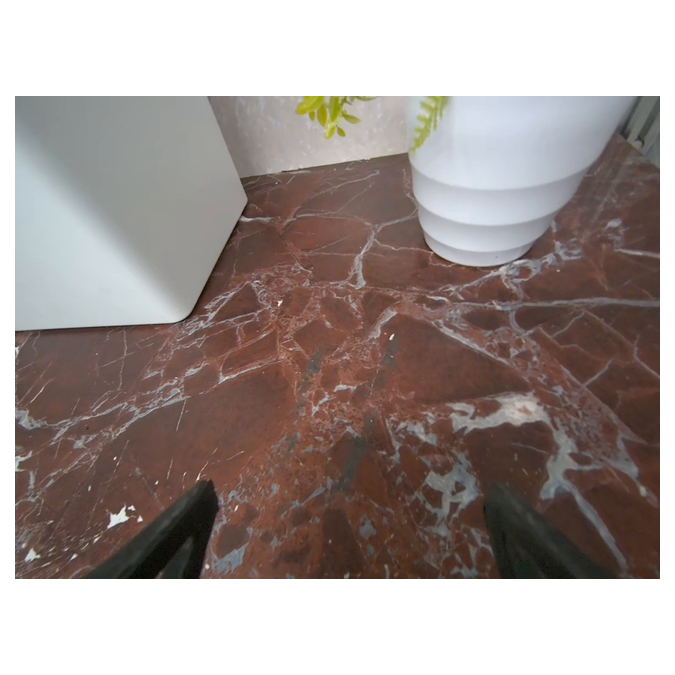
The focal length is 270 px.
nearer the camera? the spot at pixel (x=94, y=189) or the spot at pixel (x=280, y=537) The spot at pixel (x=280, y=537).
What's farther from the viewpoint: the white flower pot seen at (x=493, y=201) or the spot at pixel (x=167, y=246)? The spot at pixel (x=167, y=246).
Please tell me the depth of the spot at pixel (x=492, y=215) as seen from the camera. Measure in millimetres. 170 mm.
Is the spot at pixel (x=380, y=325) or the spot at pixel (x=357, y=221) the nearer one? The spot at pixel (x=380, y=325).
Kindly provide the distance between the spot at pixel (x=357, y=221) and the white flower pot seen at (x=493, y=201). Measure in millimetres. 147 mm.
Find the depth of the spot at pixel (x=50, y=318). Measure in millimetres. 255 mm.
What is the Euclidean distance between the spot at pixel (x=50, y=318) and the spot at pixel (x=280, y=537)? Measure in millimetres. 281 mm.
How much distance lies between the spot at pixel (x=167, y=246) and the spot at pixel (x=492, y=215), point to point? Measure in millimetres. 242 mm.
